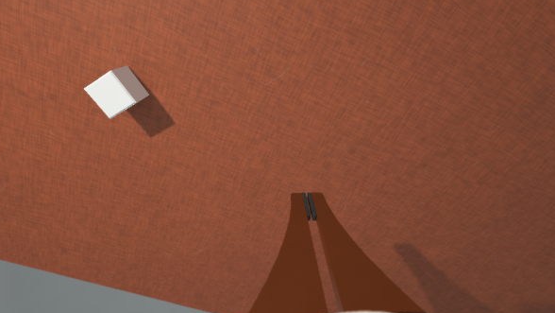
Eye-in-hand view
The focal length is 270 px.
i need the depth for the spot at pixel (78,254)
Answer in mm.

331 mm

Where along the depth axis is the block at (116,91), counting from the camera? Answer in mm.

215 mm

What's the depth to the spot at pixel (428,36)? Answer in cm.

23.4 cm

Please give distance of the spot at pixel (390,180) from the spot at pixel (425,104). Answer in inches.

3.4 in

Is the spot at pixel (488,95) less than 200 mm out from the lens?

no

